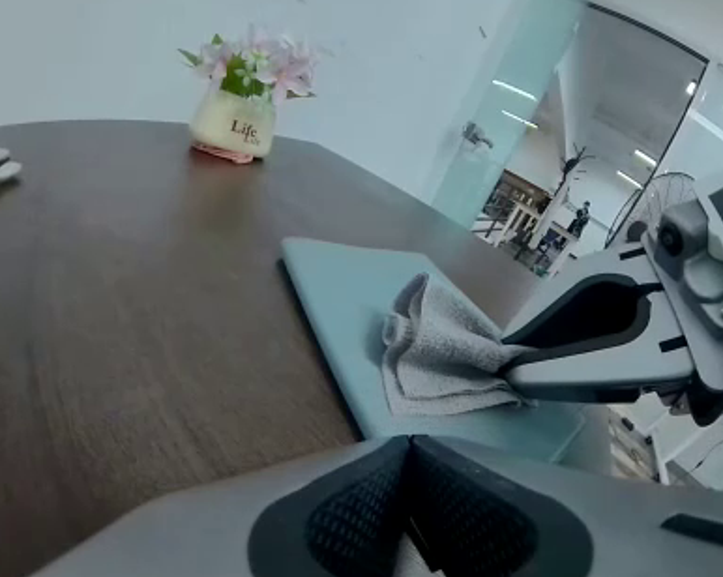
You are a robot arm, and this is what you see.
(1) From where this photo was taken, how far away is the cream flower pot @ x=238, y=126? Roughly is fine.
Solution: 38 cm
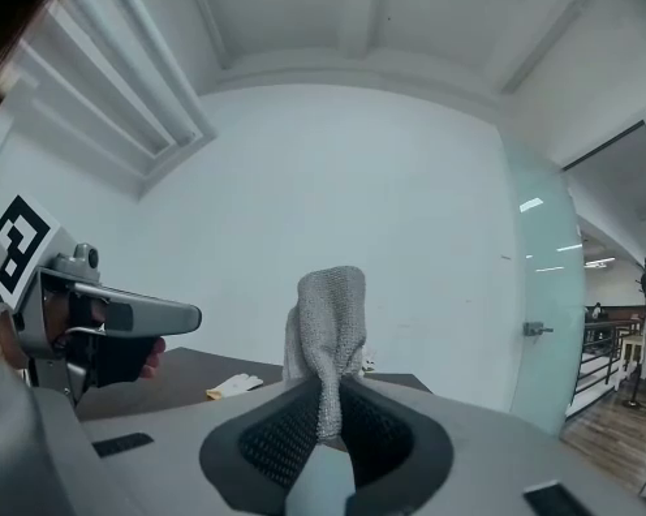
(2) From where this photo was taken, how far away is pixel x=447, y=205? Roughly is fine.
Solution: 106 cm
